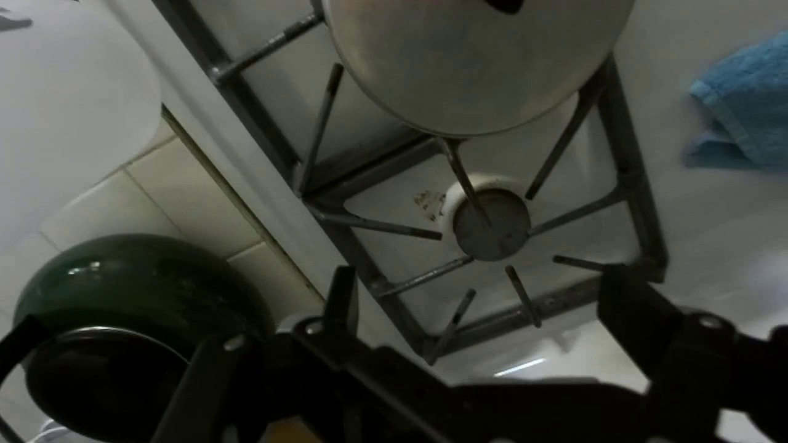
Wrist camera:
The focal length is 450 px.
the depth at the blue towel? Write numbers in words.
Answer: thirty-two centimetres
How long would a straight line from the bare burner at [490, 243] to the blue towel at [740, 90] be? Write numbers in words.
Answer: twenty-one centimetres
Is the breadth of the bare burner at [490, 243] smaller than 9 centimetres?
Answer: yes
